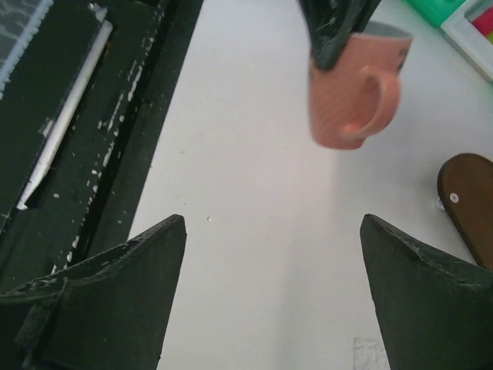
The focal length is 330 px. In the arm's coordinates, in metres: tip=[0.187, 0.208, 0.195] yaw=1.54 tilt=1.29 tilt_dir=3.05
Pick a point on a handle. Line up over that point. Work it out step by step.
Handle: at (357, 131)
Going straight down, the gripper lands at: (237, 275)
Gap right in the image: about 0.068 m
Gap up in the image: about 0.083 m
Image right, in the arm's axes = (cos(yaw), sin(yaw)) = (cos(1.54), sin(1.54)) = (0.031, 1.000)
Image up, in the arm's axes = (-sin(yaw), cos(yaw)) = (-1.000, 0.031)
Move = gap right * image right + gap up * image up = 0.068 * (0.031, 1.000) + 0.083 * (-1.000, 0.031) = (-0.081, 0.071) m
Goal = tip + move = (0.187, 0.208) + (-0.081, 0.071) = (0.106, 0.279) m
Distance to move = sqrt((-0.081)^2 + 0.071^2) = 0.108 m
Lined up before the move (within 0.02 m)? 0.108 >= 0.02, so no
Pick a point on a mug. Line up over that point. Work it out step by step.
Mug: at (354, 92)
Going straight down, the gripper lands at: (237, 275)
Gap right in the image: about 0.060 m
Gap up in the image: about 0.101 m
Image right, in the arm's axes = (cos(yaw), sin(yaw)) = (cos(1.54), sin(1.54)) = (0.031, 1.000)
Image up, in the arm's axes = (-sin(yaw), cos(yaw)) = (-1.000, 0.031)
Move = gap right * image right + gap up * image up = 0.060 * (0.031, 1.000) + 0.101 * (-1.000, 0.031) = (-0.099, 0.063) m
Goal = tip + move = (0.187, 0.208) + (-0.099, 0.063) = (0.088, 0.271) m
Distance to move = sqrt((-0.099)^2 + 0.063^2) = 0.117 m
Lined up before the move (within 0.02 m)? 0.117 >= 0.02, so no
